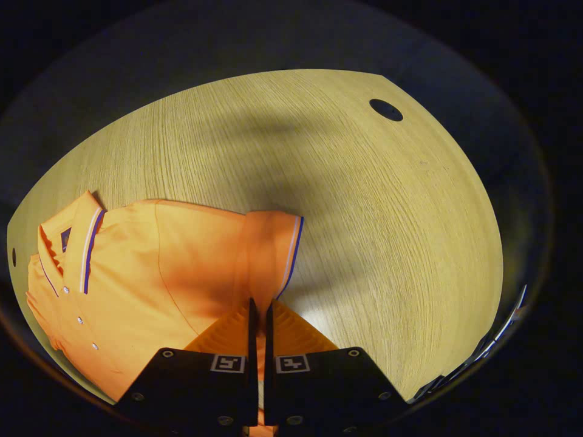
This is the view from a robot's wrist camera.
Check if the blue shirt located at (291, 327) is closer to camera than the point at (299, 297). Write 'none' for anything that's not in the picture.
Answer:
none
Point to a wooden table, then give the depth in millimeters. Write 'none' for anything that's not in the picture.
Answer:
(293, 152), 175 mm
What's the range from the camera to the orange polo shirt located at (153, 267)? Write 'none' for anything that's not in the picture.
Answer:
It's about 129 mm away.
